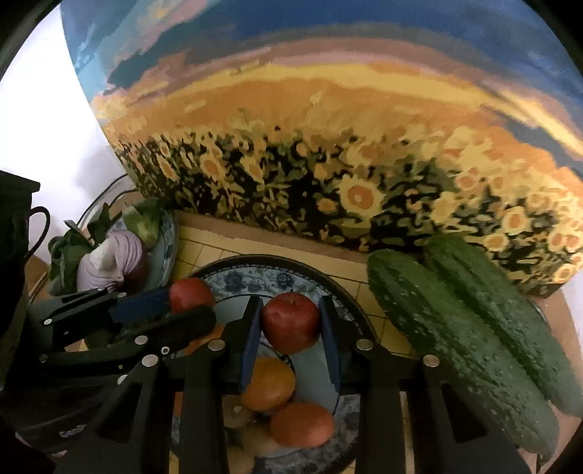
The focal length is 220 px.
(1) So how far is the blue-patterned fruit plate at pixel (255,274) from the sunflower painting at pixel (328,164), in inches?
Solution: Approximately 3.6 in.
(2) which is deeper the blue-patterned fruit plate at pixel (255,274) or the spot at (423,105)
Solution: The blue-patterned fruit plate at pixel (255,274).
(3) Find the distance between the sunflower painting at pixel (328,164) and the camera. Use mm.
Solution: Approximately 119 mm.
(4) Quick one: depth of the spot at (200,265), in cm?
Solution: Approximately 18.9 cm.
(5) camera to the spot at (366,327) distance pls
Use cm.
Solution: Approximately 12.4 cm.
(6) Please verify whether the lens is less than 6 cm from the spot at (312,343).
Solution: No.
